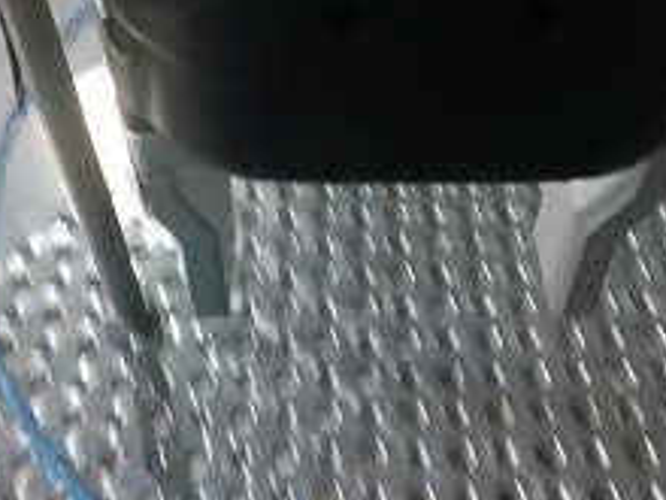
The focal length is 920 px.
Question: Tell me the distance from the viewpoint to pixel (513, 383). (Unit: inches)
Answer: The camera is 12.3 inches from pixel (513, 383).

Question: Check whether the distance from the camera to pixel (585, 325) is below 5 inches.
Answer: no

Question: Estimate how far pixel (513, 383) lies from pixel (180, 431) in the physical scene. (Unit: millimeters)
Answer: It comes to 113 millimeters.

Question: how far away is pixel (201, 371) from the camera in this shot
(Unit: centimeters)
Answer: I'd estimate 31.8 centimeters.

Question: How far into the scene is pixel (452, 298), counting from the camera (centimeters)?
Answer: About 33.4 centimeters from the camera.

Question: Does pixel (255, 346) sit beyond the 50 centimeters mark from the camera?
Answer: no

